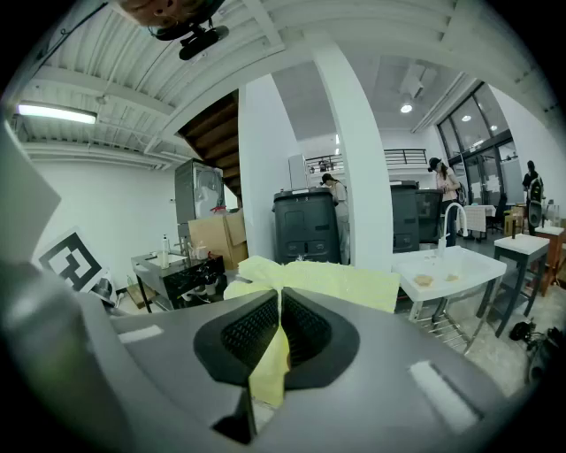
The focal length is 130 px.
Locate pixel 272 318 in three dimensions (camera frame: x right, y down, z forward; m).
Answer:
(-0.007, 0.076, 0.094)

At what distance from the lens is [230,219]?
3.435 feet

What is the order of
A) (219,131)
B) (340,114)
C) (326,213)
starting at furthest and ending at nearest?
1. (219,131)
2. (326,213)
3. (340,114)

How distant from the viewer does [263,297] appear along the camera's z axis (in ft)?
0.292

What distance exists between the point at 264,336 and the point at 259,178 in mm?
1353

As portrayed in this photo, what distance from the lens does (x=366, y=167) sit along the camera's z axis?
0.614m

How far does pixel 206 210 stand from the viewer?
64.06 inches

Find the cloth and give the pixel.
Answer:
(305, 284)

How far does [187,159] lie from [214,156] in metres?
0.876

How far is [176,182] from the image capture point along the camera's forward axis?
1627 mm

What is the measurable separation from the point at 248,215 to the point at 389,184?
3.424 ft

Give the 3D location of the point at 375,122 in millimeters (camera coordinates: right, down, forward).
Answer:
(532, -576, 558)

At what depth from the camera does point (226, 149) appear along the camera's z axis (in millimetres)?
2083

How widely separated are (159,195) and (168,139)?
131.0 centimetres

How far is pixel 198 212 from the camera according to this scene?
152.1 cm

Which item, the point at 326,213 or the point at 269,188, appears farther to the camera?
the point at 269,188

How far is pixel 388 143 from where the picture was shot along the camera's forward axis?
13.731ft

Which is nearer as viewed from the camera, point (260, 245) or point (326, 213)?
point (326, 213)
